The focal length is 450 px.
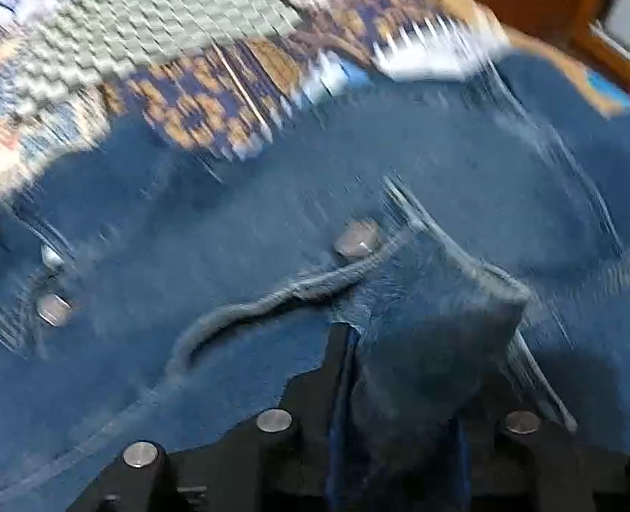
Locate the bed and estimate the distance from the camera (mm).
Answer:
[170,33], 351 mm

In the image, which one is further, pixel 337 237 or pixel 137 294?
pixel 137 294

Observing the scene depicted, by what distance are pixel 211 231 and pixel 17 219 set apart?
0.140m

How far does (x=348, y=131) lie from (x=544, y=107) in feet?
0.309

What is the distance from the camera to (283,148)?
0.227m

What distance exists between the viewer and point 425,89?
20.9 cm

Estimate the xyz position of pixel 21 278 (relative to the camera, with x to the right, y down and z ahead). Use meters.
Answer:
(-0.173, 0.016, 0.219)

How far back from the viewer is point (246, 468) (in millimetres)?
67

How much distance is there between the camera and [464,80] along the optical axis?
0.205 meters

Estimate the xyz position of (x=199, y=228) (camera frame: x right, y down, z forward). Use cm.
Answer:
(-5.9, -1.3, 22.4)

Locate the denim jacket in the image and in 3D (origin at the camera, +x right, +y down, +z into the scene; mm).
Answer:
(272, 222), at (-19, -15, 201)

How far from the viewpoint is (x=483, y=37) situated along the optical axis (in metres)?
0.254

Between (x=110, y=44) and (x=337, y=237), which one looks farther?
(x=110, y=44)

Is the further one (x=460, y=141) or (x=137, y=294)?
(x=137, y=294)

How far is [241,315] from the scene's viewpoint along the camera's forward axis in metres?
0.168

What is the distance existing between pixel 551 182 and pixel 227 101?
0.232 m

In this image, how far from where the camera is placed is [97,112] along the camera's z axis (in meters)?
0.288

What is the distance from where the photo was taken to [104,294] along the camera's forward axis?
21.8cm

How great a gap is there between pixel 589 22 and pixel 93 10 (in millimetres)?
1157
